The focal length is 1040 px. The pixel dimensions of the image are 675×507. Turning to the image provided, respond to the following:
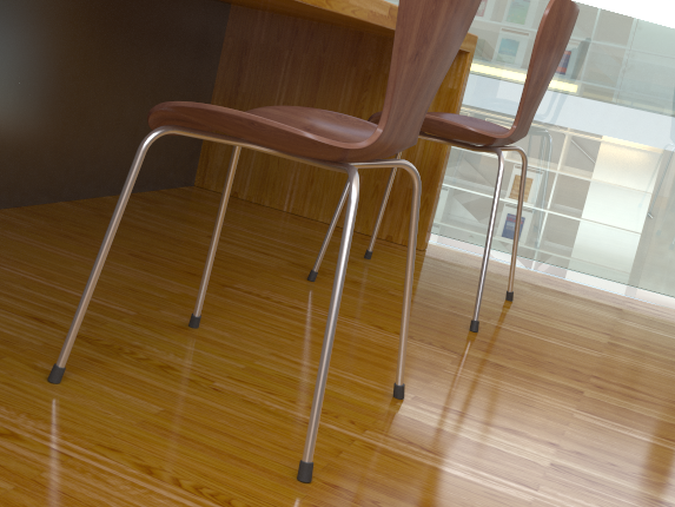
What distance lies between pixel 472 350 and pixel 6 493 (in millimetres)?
1138

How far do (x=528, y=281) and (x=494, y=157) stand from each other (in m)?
0.37

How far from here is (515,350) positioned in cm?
209

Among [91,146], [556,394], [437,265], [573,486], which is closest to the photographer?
[573,486]

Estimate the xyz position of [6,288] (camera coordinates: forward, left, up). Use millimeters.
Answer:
(1701, 549, -59)

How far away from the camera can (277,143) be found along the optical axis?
126cm

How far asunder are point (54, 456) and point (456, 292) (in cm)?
148

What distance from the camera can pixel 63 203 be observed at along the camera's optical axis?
2.46 metres

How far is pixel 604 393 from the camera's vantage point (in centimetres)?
195

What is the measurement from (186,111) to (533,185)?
1827mm

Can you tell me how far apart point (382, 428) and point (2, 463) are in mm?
570

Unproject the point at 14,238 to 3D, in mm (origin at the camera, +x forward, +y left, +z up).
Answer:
(2026, 639, 28)

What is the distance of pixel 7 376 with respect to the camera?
1.34 metres

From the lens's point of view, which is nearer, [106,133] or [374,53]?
[106,133]

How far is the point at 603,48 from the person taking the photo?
2.87 meters

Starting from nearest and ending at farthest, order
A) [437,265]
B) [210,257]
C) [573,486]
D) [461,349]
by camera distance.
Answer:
[573,486], [210,257], [461,349], [437,265]

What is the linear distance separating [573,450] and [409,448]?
0.29 meters

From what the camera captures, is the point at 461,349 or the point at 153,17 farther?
the point at 153,17

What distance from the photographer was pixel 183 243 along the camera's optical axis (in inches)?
91.9

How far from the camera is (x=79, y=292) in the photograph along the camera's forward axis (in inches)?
69.8

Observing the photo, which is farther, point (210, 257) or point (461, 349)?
point (461, 349)

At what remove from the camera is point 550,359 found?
210cm

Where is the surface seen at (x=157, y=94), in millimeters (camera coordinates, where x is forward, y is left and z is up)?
(2764, 484, 426)
